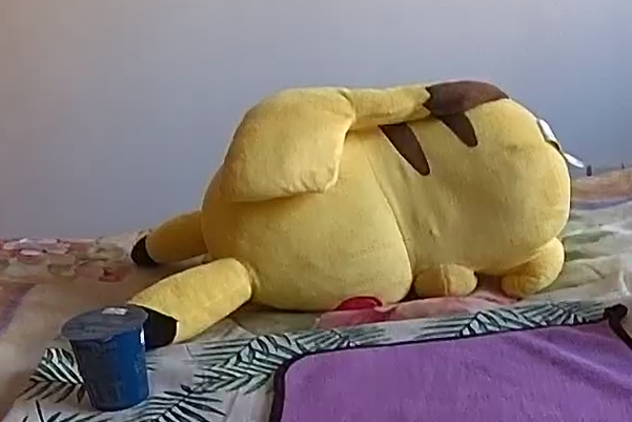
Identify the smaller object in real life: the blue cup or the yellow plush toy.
The blue cup
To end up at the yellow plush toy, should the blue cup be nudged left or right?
Right
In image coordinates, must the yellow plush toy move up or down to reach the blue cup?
Down
